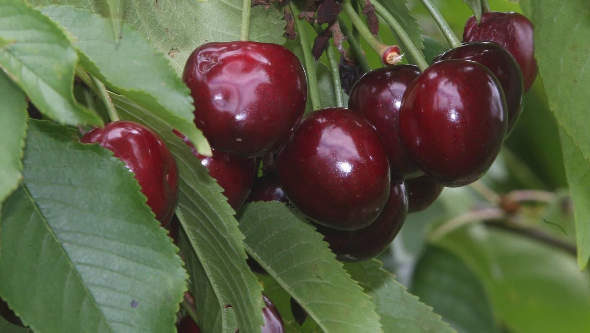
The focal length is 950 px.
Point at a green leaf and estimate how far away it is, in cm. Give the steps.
Pixel: (130, 68)
Endpoints: (49, 6), (210, 150)
Apparent size = √((210 − 49)² + (150 − 6)²) = 216 px
True size ≈ 3.9 cm
Depth = focal length × true size ÷ apparent size = 950 × 3.9 ÷ 216 = 17.2 cm
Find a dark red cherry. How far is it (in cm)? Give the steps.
Pixel: (453, 121)
Endpoints: (450, 186), (457, 59)
Apparent size = √((457 − 450)² + (186 − 59)²) = 127 px
True size ≈ 2.5 cm
Depth = focal length × true size ÷ apparent size = 950 × 2.5 ÷ 127 = 18.7 cm
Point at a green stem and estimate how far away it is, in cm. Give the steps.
Pixel: (333, 71)
Endpoints: (318, 24), (343, 107)
Apparent size = √((343 − 318)² + (107 − 24)²) = 87 px
True size ≈ 2.0 cm
Depth = focal length × true size ÷ apparent size = 950 × 2.0 ÷ 87 = 21.8 cm
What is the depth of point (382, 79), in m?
0.204
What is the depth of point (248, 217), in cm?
21.4
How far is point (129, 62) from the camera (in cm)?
17.2
